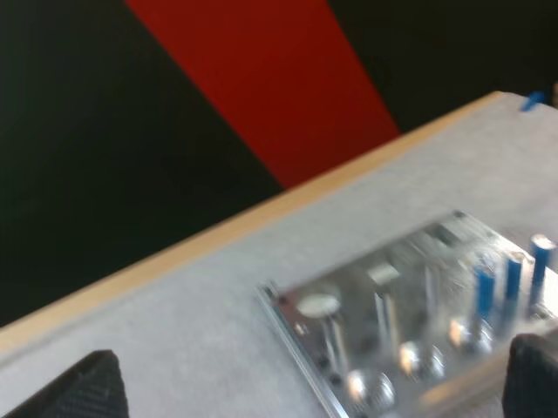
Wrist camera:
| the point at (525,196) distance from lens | 67.0 centimeters |
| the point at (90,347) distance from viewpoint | 61.7 centimeters |
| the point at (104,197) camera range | 97.6 centimeters |
